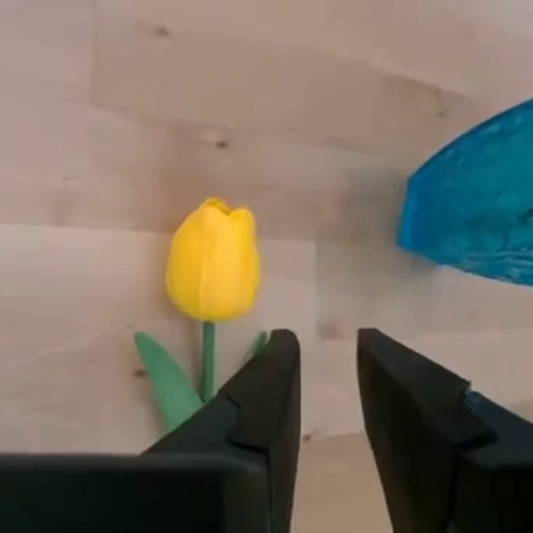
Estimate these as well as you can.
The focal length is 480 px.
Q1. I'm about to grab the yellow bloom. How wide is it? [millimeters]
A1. 35 mm.

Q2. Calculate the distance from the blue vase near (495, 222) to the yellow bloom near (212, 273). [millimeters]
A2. 116 mm.

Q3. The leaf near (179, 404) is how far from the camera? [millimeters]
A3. 198 mm.

